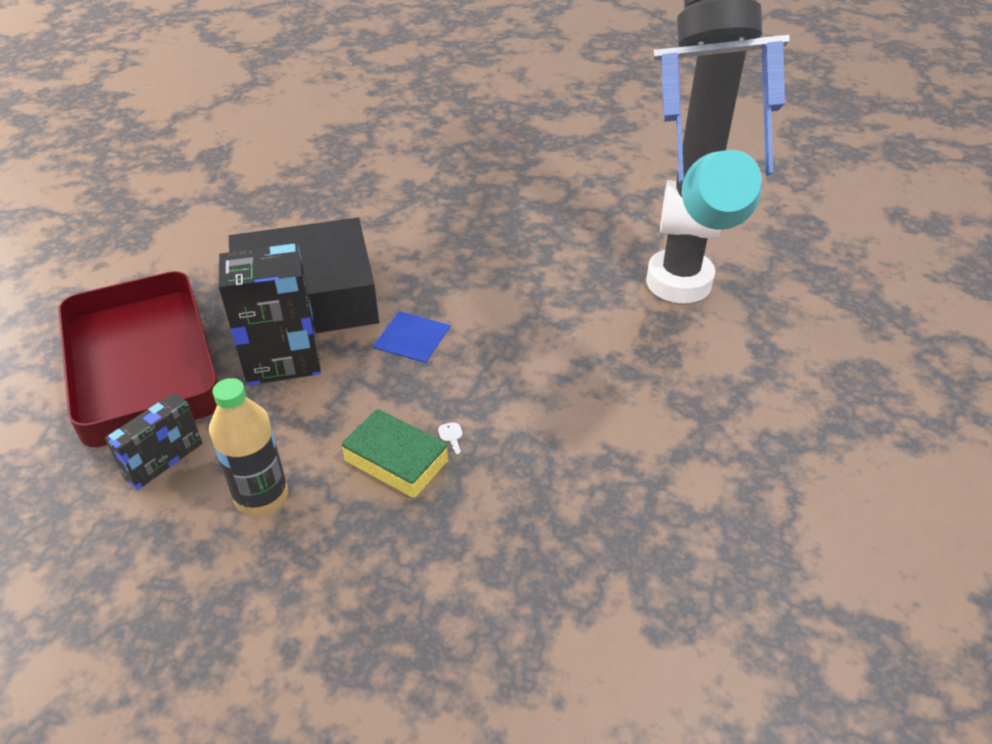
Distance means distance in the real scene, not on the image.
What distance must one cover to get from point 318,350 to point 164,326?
0.737ft

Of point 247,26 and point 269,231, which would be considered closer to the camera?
point 269,231

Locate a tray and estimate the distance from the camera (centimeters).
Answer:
(133, 353), 114.5 centimeters

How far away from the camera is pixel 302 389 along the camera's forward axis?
1100mm

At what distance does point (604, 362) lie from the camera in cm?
113.5

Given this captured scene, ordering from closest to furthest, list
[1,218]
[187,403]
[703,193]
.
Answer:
1. [703,193]
2. [187,403]
3. [1,218]

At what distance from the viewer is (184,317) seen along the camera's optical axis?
119.8cm

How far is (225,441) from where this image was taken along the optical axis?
87.5 centimetres

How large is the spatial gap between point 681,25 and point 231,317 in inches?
23.63

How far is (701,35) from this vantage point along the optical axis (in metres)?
0.733

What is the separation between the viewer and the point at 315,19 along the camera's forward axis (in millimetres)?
1941

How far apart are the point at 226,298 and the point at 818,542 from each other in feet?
2.370

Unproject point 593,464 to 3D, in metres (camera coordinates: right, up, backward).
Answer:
(0.115, -0.108, -1.011)

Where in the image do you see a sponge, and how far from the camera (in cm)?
(395, 452), 98.3 cm

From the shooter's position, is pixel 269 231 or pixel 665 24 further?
pixel 665 24

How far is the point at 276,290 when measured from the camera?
1013 mm

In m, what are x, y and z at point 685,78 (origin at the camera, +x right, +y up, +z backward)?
(0.381, 0.591, -1.728)

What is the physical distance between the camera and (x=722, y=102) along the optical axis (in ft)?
3.366

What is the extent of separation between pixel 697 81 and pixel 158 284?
77.6 cm
